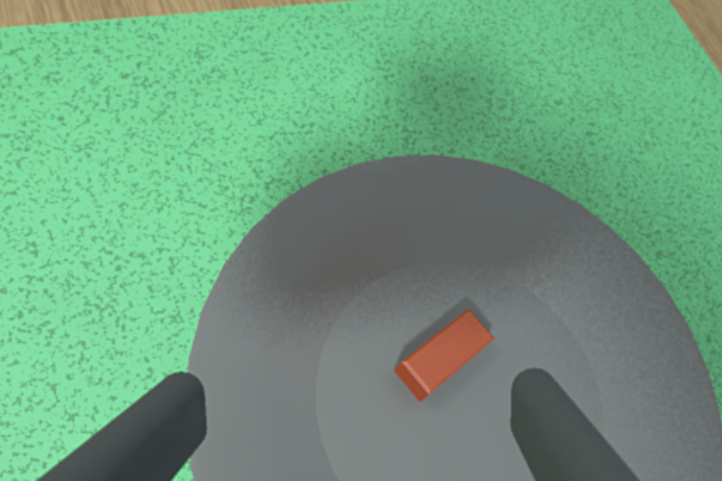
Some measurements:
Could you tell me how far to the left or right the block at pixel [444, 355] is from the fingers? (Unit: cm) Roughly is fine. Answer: 3 right
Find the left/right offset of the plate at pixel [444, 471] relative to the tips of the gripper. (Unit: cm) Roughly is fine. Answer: 3 right
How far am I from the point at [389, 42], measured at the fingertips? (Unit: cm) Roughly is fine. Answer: 28
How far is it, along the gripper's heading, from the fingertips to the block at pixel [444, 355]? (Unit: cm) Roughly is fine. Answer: 12
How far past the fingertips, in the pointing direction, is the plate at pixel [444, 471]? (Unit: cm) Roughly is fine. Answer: 10
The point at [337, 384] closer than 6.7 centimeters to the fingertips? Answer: No.
